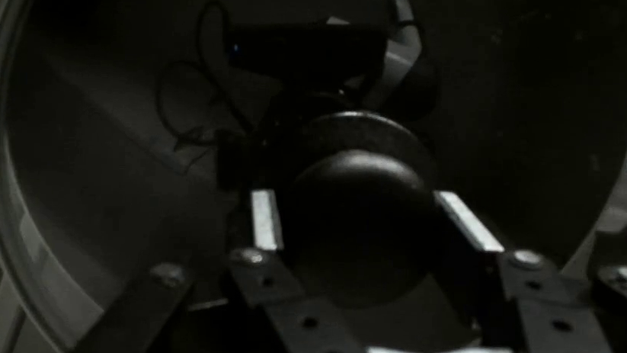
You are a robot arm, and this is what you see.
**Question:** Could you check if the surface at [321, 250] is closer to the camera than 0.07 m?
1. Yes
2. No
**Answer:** 2.

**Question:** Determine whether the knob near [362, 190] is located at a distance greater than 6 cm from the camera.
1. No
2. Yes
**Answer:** 2.

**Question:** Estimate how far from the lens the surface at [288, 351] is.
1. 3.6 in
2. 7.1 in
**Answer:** 1.

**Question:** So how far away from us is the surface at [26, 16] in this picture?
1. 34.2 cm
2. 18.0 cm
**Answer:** 2.

